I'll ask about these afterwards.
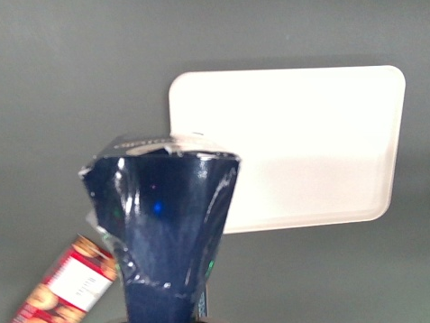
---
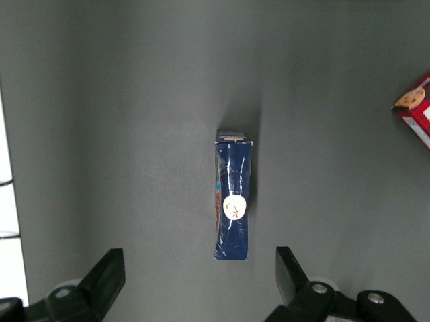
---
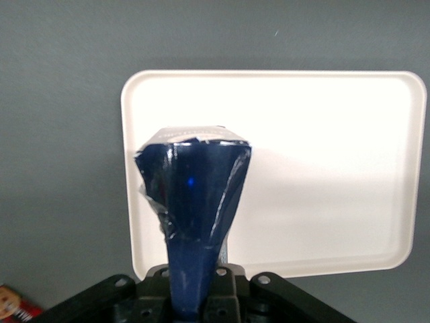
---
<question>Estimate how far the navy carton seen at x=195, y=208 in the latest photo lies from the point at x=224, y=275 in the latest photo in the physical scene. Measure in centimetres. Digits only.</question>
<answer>5.1</answer>
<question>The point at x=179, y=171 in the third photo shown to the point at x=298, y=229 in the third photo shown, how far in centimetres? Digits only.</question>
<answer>25.0</answer>
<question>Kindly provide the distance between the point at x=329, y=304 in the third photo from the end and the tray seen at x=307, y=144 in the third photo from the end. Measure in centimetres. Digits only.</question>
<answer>28.3</answer>
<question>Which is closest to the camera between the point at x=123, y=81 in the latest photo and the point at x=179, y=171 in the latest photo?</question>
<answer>point at x=179, y=171 in the latest photo</answer>
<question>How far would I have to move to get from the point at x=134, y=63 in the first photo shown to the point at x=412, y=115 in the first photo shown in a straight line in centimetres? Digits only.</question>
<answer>41.3</answer>
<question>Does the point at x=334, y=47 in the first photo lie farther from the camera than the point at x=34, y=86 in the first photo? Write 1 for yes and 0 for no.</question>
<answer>1</answer>
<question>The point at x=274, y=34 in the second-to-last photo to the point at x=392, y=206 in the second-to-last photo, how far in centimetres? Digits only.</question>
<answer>33.5</answer>
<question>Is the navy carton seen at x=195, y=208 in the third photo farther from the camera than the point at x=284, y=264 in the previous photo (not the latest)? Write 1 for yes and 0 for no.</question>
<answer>0</answer>
